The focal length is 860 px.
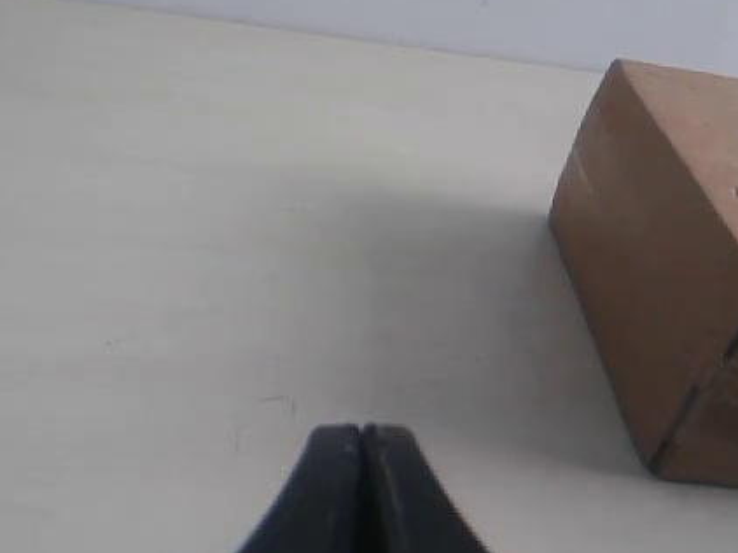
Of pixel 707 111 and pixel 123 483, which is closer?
pixel 123 483

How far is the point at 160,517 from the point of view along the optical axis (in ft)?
0.996

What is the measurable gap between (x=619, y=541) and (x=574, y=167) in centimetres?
21.9

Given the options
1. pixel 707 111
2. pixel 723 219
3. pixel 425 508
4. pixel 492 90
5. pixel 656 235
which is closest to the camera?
pixel 425 508

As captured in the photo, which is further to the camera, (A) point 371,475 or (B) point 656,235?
(B) point 656,235

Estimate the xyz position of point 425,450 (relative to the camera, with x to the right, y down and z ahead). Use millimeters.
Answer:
(23, 70, 351)

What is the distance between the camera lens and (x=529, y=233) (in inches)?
19.44

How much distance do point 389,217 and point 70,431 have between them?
21.7cm

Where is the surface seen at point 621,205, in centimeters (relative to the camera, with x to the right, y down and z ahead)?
(12.2, -3.4, 41.6)

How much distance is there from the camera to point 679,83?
438 mm

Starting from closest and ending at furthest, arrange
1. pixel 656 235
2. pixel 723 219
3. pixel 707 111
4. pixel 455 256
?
pixel 723 219 < pixel 656 235 < pixel 707 111 < pixel 455 256

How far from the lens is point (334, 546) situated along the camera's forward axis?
0.279 feet

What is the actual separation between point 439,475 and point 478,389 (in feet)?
0.181

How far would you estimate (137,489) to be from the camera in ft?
1.019

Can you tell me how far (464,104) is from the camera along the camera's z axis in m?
0.612

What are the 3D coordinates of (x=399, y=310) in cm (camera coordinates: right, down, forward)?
(1.5, 1.7, 41.7)

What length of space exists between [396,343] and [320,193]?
0.124 m

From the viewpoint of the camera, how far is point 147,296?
1.279ft

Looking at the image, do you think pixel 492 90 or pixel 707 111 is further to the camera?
pixel 492 90

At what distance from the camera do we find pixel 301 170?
0.501m

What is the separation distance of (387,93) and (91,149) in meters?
0.218

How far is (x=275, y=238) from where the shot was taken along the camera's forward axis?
44.3 cm

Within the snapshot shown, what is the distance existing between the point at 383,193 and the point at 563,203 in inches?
4.03
